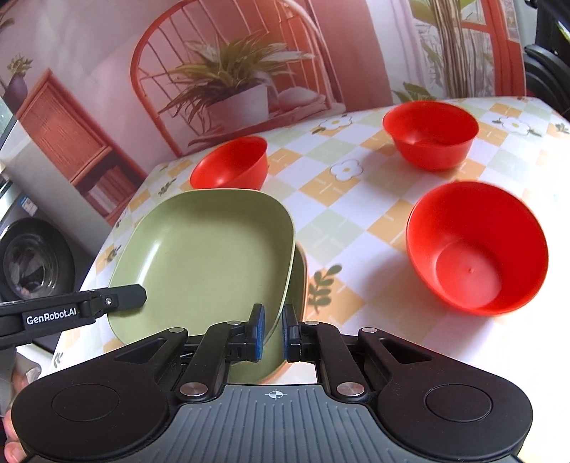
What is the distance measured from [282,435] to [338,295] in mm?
190

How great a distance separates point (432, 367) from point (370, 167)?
0.294 meters

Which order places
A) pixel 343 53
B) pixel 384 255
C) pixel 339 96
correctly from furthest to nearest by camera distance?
pixel 339 96, pixel 343 53, pixel 384 255

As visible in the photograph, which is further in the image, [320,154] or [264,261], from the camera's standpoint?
[320,154]

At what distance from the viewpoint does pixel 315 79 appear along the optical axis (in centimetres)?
48.7

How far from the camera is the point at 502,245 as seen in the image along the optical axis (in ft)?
0.546

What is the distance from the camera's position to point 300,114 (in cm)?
54.9

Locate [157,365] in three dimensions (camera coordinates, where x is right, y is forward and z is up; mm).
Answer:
(-33, 65, -33)

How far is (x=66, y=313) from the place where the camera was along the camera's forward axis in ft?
0.384

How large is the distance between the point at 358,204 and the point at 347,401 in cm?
25.3

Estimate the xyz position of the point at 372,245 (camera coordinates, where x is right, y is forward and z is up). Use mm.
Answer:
(95, 242, 3)

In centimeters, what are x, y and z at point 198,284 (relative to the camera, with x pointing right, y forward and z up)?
(-5.4, 19.0, -2.6)

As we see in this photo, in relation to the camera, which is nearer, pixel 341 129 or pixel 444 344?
pixel 444 344

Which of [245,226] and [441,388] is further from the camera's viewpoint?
[245,226]

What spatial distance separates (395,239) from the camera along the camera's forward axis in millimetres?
235

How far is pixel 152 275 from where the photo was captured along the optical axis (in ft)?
0.661

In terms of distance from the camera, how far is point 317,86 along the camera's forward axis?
50.0cm

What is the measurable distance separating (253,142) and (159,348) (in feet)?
1.132

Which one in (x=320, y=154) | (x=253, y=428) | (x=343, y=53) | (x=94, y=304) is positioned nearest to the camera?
(x=253, y=428)

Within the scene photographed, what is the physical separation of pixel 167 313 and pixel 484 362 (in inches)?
9.44

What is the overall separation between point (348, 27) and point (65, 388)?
0.612m

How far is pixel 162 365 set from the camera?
66 mm

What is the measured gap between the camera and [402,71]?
43.4cm
